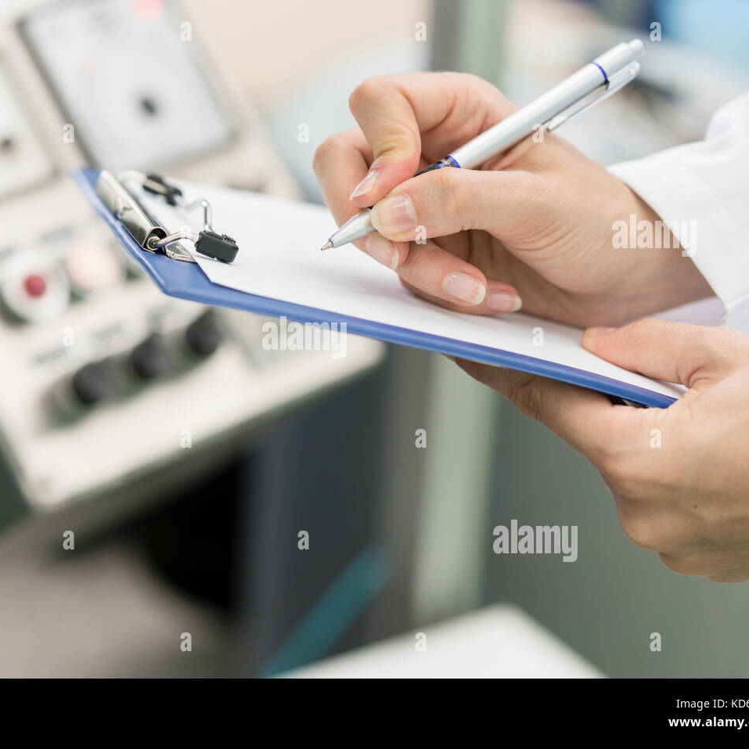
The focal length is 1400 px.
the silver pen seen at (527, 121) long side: 14.9 cm
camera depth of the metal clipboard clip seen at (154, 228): 49.3 cm
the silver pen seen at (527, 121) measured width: 1.0 cm
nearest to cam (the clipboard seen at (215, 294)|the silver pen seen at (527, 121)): The clipboard
